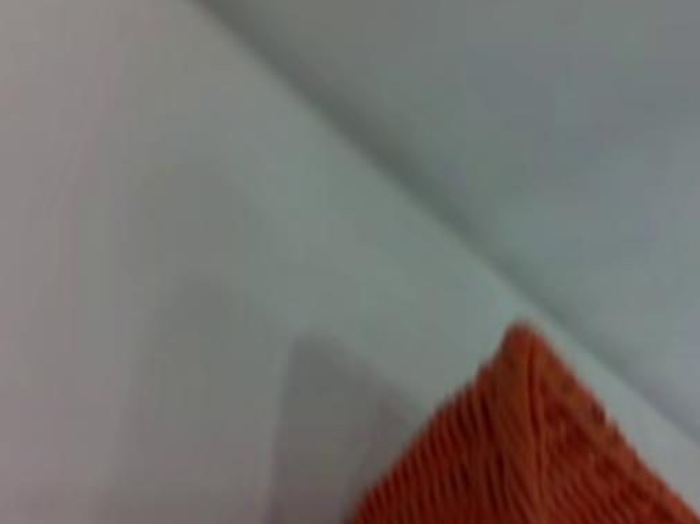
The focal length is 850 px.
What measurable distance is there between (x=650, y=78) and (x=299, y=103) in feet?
0.584

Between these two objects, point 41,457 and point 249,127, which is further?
point 249,127

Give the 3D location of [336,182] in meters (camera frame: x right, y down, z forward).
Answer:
(-0.007, -0.040, 0.423)

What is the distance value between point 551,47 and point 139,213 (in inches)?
8.97

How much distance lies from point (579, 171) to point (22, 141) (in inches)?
12.57

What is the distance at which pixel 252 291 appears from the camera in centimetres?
33.0

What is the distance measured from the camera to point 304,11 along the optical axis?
16.08 inches

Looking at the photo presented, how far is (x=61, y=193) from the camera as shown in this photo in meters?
0.275

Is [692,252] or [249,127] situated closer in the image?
[249,127]

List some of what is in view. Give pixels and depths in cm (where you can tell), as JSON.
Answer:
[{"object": "orange basket", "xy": [544, 509]}, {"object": "table", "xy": [99, 302], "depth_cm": 26.7}]

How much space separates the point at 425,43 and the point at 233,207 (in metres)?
0.142

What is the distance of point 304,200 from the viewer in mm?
390

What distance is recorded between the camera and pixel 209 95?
368mm

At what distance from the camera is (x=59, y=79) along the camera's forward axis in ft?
0.980

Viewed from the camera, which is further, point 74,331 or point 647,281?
point 647,281

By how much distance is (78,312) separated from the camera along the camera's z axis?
0.259m

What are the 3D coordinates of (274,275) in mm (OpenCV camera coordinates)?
(-31, 6, 345)

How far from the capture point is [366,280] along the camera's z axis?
40.3 centimetres
